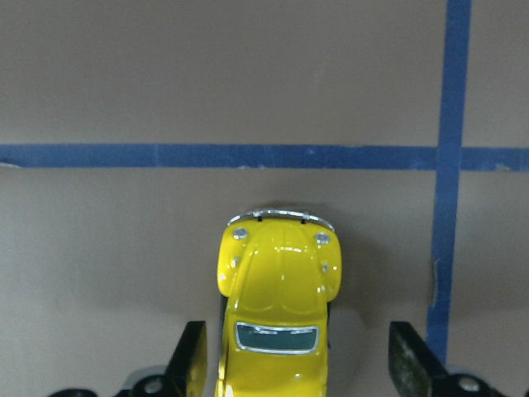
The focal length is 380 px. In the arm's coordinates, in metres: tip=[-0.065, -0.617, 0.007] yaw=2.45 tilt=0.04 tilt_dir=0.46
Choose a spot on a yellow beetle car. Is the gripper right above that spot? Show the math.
Yellow beetle car: at (279, 255)
Going straight down, the gripper lands at: (296, 337)
Offset right in the image ≈ -0.008 m
Offset up in the image ≈ 0.040 m
Image right, in the arm's axes = (cos(yaw), sin(yaw)) = (cos(2.45), sin(2.45)) = (-0.770, 0.638)
Image up, in the arm's axes = (-sin(yaw), cos(yaw)) = (-0.638, -0.770)
Move = offset right × image right + offset up × image up = -0.008 × (-0.770, 0.638) + 0.040 × (-0.638, -0.770) = (-0.019, -0.036) m
Target = tip + move = (-0.065, -0.617) + (-0.019, -0.036) = (-0.084, -0.653) m
Distance to move = √((-0.019)² + (-0.036)²) = 0.041 m
Lined up (within 0.02 m)? 0.041 ≥ 0.02, so no
